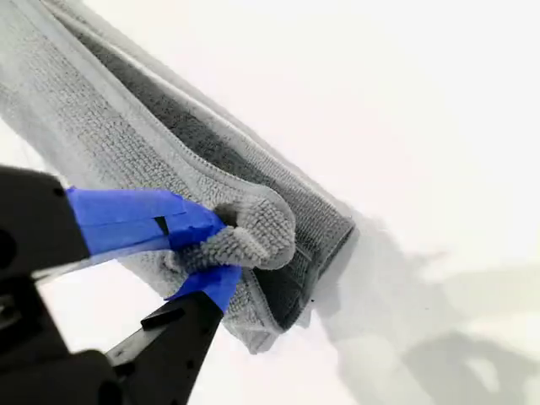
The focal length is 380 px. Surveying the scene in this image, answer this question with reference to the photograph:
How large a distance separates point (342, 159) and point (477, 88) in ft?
0.17

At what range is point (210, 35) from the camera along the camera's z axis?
17.4 centimetres

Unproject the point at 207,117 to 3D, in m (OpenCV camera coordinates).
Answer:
(-0.031, -0.039, 0.178)

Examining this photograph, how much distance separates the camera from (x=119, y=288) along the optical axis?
0.27 metres

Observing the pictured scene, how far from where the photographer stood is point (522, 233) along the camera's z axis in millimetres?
131

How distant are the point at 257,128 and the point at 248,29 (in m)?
0.04

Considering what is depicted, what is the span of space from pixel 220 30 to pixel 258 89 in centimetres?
3.2

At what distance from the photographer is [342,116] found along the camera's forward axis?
15.3cm

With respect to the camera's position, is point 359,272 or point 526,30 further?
point 359,272

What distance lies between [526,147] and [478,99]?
0.071 ft

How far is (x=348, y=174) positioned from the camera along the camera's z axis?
158 mm

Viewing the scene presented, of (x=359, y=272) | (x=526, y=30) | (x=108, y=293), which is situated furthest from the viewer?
(x=108, y=293)

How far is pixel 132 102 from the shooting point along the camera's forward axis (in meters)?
0.16

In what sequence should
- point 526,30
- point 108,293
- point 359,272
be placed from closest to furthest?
1. point 526,30
2. point 359,272
3. point 108,293

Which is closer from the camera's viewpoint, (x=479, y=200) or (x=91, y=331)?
(x=479, y=200)

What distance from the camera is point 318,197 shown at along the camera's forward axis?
0.16m

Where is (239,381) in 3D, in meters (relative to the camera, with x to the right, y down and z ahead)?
(-0.020, 0.104, 0.221)

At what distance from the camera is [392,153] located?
0.15m

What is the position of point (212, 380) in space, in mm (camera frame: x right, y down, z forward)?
(-37, 108, 233)

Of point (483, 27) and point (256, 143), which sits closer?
point (483, 27)

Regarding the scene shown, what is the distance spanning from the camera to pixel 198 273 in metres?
0.12

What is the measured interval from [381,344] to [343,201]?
0.218 feet

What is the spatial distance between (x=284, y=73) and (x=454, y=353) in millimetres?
133
